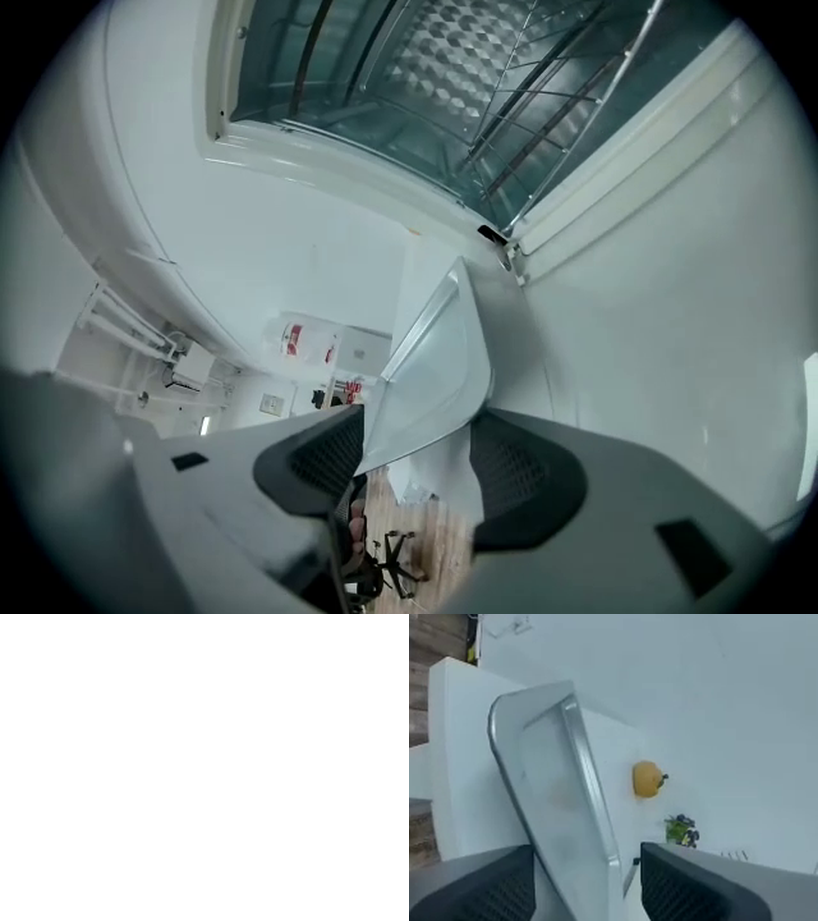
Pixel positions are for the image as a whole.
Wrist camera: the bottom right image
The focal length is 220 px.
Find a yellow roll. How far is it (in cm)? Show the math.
Position in the image: (648, 780)
Opposite edges: (650, 761), (650, 798)
Size in the image = 798 - 761 = 37 px
True size ≈ 9.7 cm
Depth = focal length · true size / size in the image = 220 · 9.7 / 37 = 57.7 cm
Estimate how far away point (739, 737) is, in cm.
56.4
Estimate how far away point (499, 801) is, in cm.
15.6
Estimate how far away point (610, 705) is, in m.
0.712
